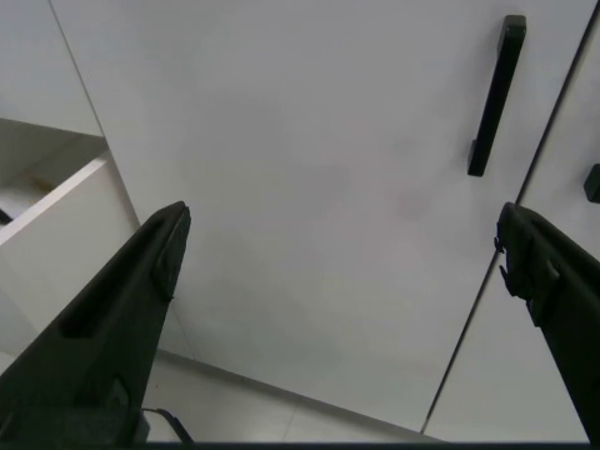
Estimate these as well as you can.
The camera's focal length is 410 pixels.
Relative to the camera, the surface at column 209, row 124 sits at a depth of 36.8 cm.
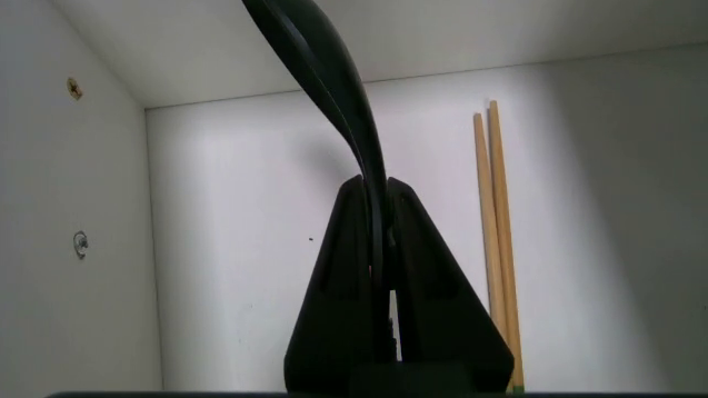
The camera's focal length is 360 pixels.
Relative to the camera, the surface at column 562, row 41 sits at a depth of 21.6 cm.
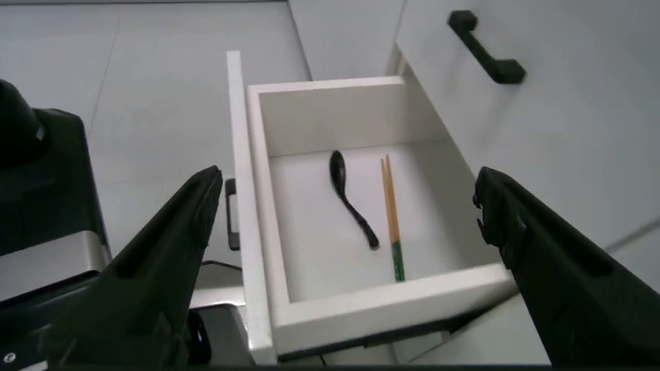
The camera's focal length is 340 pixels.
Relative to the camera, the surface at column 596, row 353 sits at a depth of 6.7 cm.
